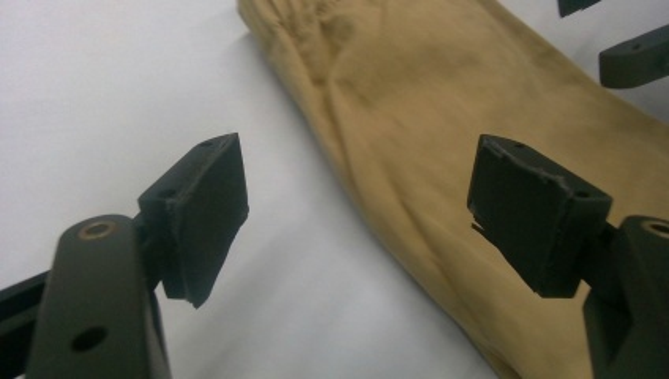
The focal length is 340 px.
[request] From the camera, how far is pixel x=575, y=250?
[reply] 77 millimeters
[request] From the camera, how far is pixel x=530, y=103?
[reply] 196 millimeters
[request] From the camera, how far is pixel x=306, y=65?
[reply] 175 millimeters
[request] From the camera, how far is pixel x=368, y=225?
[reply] 159 millimeters
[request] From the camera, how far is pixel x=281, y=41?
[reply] 174 millimeters
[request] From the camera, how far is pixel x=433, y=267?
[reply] 141 millimeters
